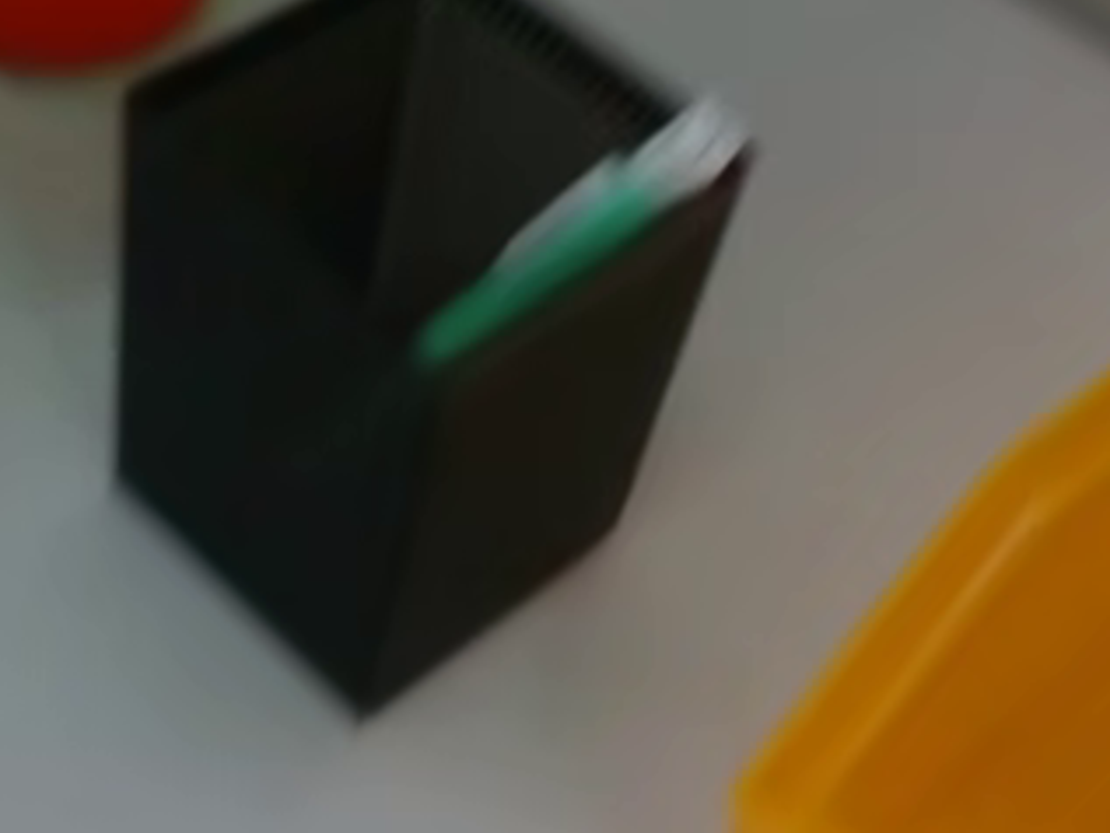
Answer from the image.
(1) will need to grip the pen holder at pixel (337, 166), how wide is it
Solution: 4.5 inches.
